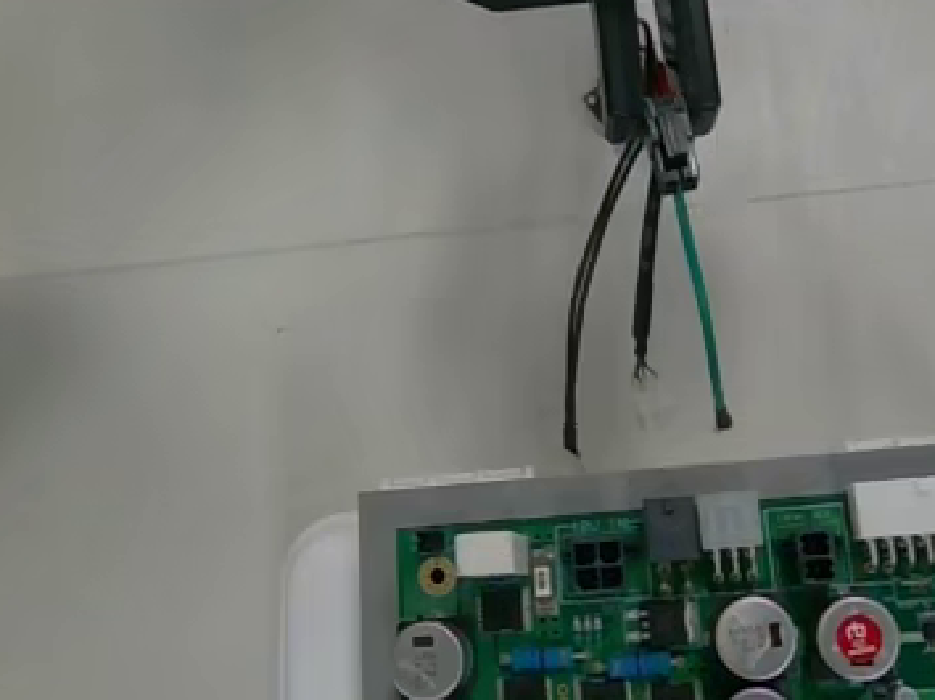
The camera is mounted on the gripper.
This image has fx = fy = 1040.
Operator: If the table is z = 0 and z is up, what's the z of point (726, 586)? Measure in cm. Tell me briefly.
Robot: Measured up from the table, point (726, 586) is at 14.7 cm.
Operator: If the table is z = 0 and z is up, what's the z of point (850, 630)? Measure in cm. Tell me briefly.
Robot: Relative to the table, the height of point (850, 630) is 16.0 cm.
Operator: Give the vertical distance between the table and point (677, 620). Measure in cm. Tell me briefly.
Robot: Measured up from the table, point (677, 620) is at 14.7 cm.
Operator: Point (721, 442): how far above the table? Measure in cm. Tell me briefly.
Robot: Measured up from the table, point (721, 442) is at 0.0 cm.
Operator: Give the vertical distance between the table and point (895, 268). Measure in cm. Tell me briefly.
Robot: Measured up from the table, point (895, 268) is at 0.0 cm.
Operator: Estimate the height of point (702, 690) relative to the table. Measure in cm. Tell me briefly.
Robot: Measured up from the table, point (702, 690) is at 14.4 cm.
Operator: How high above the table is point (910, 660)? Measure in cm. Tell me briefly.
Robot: Measured up from the table, point (910, 660) is at 14.3 cm.
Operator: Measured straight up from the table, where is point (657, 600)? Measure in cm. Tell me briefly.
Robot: Relative to the table, the height of point (657, 600) is 14.7 cm.
